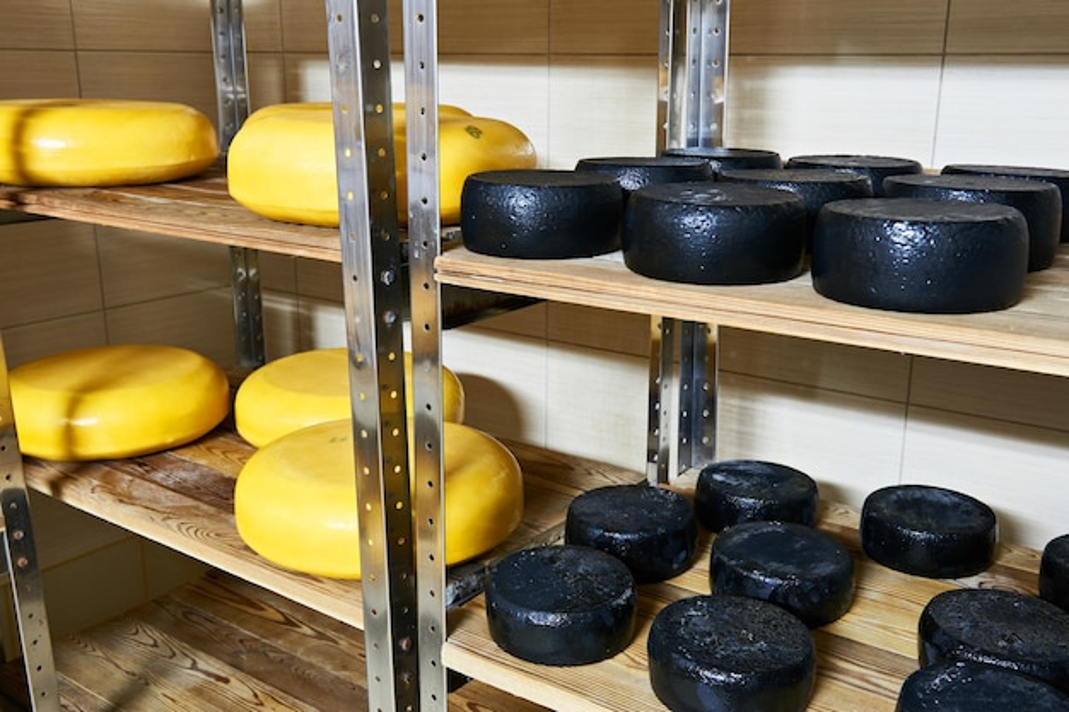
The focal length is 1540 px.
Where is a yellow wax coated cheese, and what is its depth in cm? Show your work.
Location: (309, 164)
Edges: (227, 168), (531, 147)
Size in pixels = √((531 − 227)² + (168 − 147)²) = 305 px
Physical size ≈ 33.3 cm
Distance from the camera = focal length × physical size / size in pixels = 1540 × 33.3 / 305 = 168.1 cm
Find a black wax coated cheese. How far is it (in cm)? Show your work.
Location: (921, 255)
Edges: (813, 250), (1027, 258)
Size in pixels = √((1027 − 813)² + (258 − 250)²) = 214 px
Physical size ≈ 17.7 cm
Distance from the camera = focal length × physical size / size in pixels = 1540 × 17.7 / 214 = 127.4 cm
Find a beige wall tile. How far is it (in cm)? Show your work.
Location: (834, 105)
Edges: (728, 103), (938, 106)
Size in pixels = √((938 − 728)² + (106 − 103)²) = 210 px
Physical size ≈ 26.0 cm
Distance from the camera = focal length × physical size / size in pixels = 1540 × 26.0 / 210 = 190.7 cm
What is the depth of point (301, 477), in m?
1.702
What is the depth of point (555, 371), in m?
2.299
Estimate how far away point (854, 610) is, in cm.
159.5
